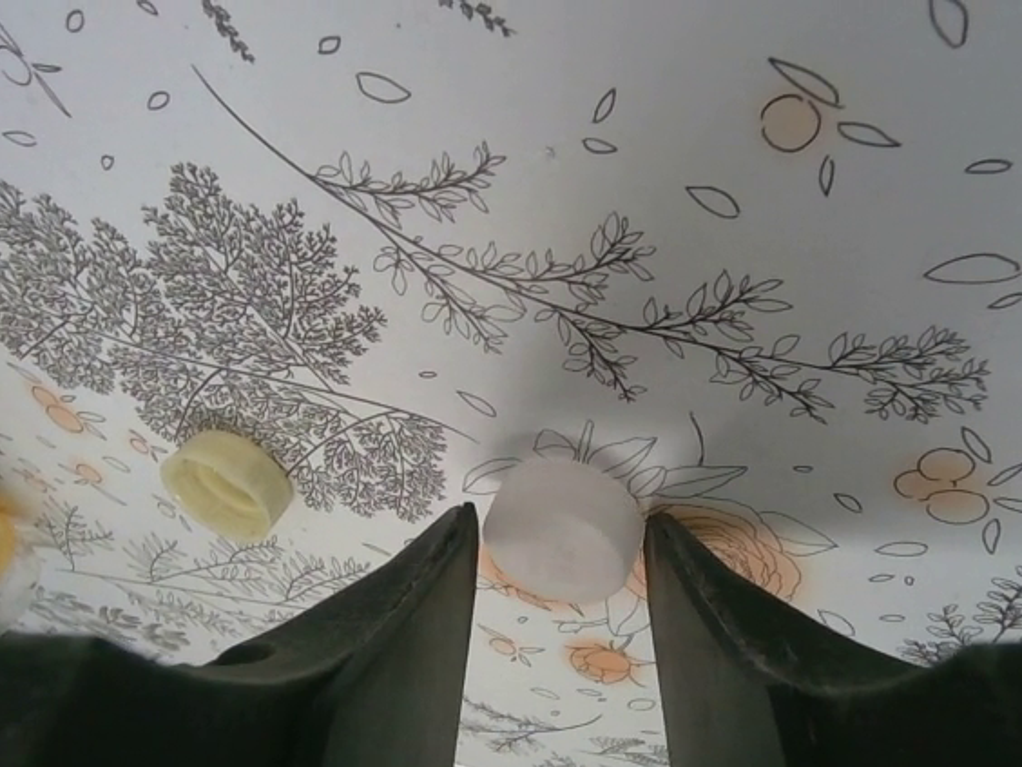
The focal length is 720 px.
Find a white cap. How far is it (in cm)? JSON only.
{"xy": [562, 528], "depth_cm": 13.9}
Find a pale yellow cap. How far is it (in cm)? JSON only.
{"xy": [225, 483], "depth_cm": 18.8}
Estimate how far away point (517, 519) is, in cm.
14.1
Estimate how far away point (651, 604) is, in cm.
13.5
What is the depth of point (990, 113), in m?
0.083
